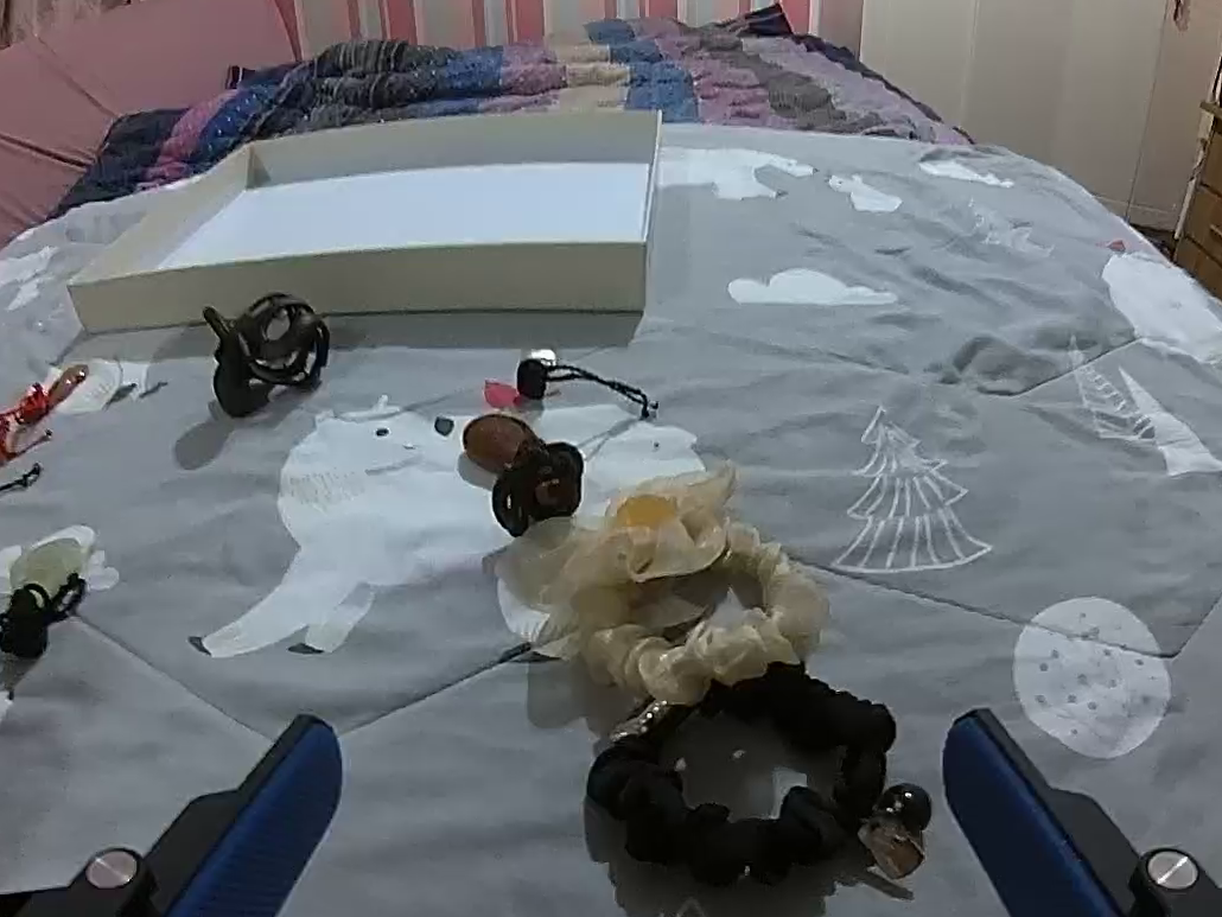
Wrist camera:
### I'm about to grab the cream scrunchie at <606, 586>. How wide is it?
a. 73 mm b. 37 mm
a.

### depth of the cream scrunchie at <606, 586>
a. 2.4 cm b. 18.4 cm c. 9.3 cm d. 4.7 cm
b.

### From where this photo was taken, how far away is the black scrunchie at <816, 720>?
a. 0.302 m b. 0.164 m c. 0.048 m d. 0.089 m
b.

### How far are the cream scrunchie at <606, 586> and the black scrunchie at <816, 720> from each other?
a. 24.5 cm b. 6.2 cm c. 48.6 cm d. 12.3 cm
b.

